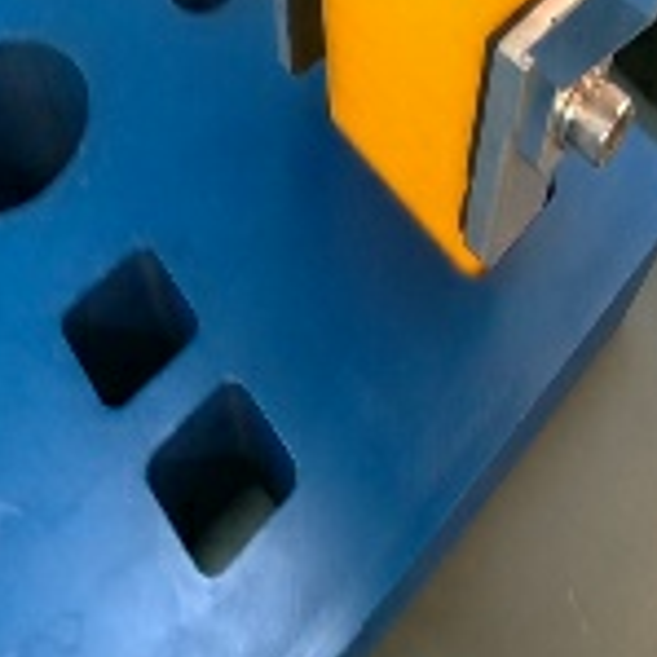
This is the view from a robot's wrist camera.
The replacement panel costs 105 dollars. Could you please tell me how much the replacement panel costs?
105 dollars.
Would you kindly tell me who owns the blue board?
I can't tell from the photo.
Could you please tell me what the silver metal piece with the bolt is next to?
The silver metal piece with the bolt is next to the orange-yellow part.
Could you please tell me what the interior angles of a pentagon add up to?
The interior angles of a pentagon add up to 540 degrees.
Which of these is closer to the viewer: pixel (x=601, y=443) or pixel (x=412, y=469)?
Pixel (x=412, y=469) is closer to the camera.
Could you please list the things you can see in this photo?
I can see a blue board with holes, an orange-yellow part, silver metal pieces, a bolt and a greyish surface.
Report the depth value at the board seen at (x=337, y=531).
Its depth is about 0.132 m.
